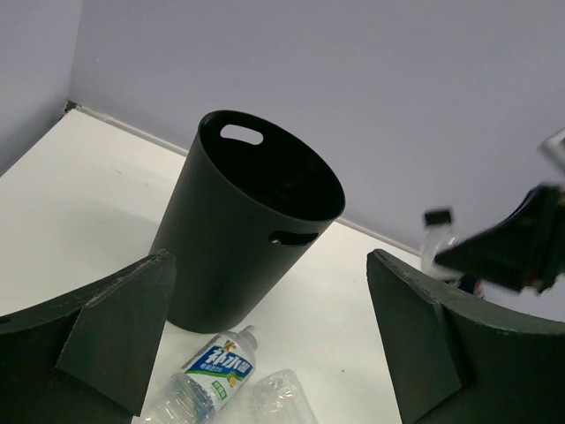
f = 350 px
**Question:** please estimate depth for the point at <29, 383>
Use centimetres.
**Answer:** 6.5

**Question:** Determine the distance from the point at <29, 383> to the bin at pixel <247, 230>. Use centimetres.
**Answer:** 28.0

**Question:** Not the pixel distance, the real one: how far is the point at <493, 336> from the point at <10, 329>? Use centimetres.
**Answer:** 8.9

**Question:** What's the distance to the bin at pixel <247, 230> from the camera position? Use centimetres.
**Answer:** 34.4

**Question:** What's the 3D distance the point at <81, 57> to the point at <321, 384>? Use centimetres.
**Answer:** 72.4

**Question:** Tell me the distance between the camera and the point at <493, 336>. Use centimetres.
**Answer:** 6.2

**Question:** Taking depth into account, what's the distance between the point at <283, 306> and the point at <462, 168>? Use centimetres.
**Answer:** 57.0

